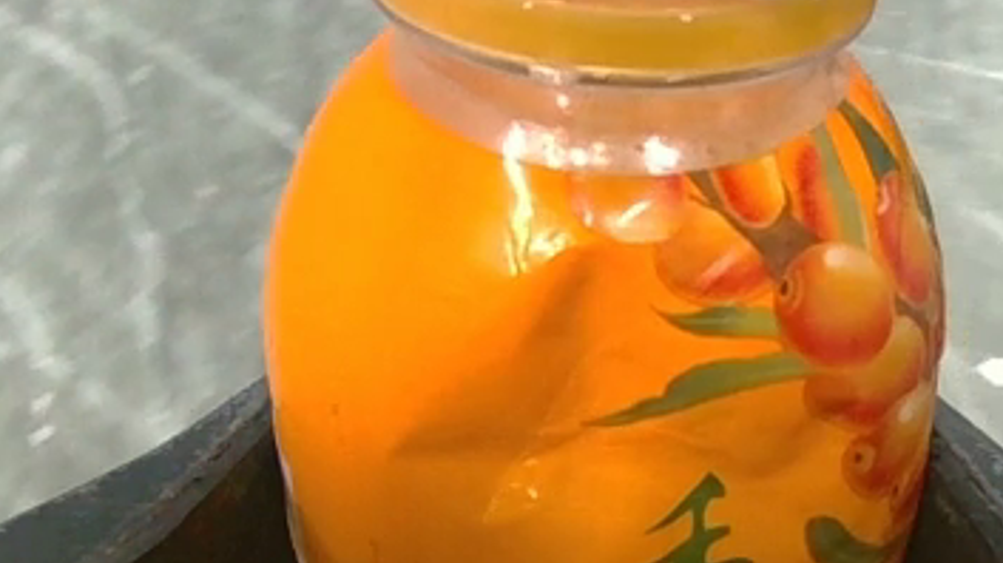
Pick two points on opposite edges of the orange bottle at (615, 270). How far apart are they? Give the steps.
Actual span ≈ 5.6 cm
Endpoints: (268, 270), (939, 270)
Apparent span = 939 - 268 = 671 px
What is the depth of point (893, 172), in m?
0.102
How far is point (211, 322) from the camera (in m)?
0.397
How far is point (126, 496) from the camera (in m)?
0.100
